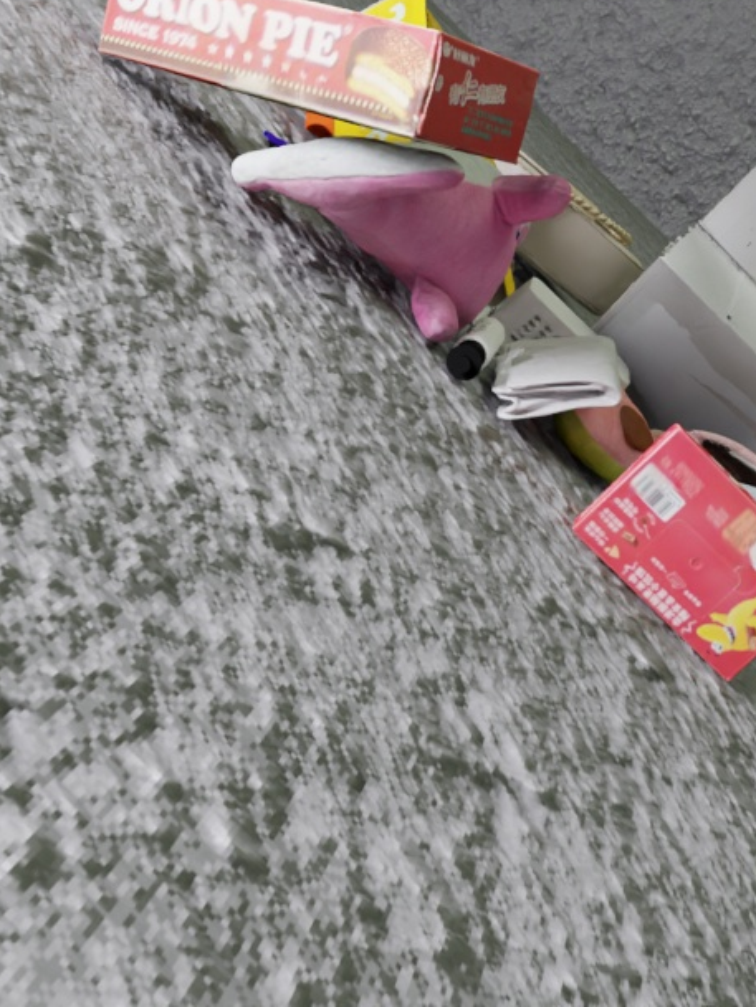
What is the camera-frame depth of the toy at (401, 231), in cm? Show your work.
Edges: (244, 152), (462, 329)
Actual size parallel to the image plane ≈ 18.0 cm
Size in the image = √((462 - 244)² + (329 - 152)²) = 281 px
Focal length ≈ 1520 px
Depth = focal length × actual size / size in the image = 1520 × 18.0 / 281 = 97.4 cm
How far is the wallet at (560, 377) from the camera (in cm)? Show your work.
Edges: (489, 386), (628, 368)
Actual size parallel to the image plane ≈ 9.2 cm
Size in the image = √((628 - 489)² + (386 - 368)²) = 140 px
Depth = focal length × actual size / size in the image = 1520 × 9.2 / 140 = 99.9 cm
